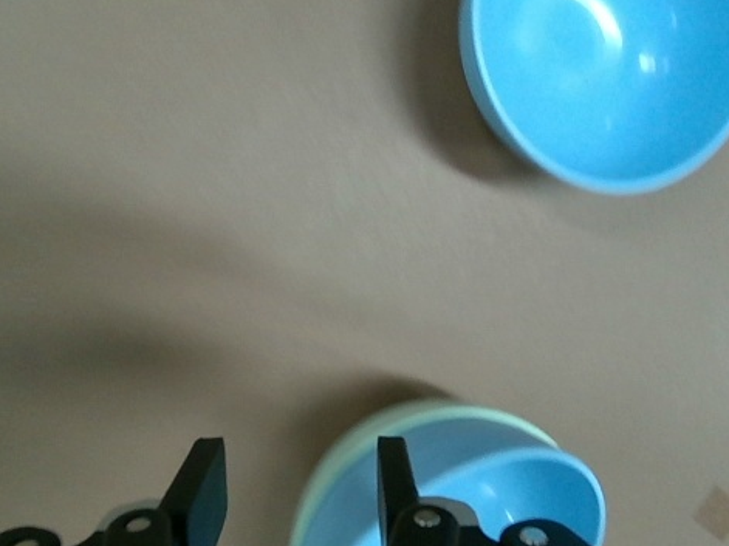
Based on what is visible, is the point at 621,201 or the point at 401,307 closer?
the point at 401,307

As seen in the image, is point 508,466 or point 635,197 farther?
point 635,197

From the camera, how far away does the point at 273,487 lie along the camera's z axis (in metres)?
0.288

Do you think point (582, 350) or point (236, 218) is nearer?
point (236, 218)

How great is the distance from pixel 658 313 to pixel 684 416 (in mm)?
64

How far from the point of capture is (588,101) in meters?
0.281

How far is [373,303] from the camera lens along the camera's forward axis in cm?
28.6

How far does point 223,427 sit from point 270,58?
16.8cm

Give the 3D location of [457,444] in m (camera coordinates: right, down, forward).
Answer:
(0.033, 0.062, 0.222)

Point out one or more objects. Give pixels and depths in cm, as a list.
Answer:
- blue bowl (520, 508): 28.7 cm

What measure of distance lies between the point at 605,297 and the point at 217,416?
0.672 ft

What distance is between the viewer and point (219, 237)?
10.31 inches

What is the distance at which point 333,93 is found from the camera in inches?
10.41

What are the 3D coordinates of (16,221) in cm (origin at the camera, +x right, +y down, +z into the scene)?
(-14.4, -2.1, 23.9)

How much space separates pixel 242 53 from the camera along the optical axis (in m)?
0.251

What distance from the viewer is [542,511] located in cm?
28.0

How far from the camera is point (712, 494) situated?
359mm

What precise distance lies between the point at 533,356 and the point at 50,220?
0.237m
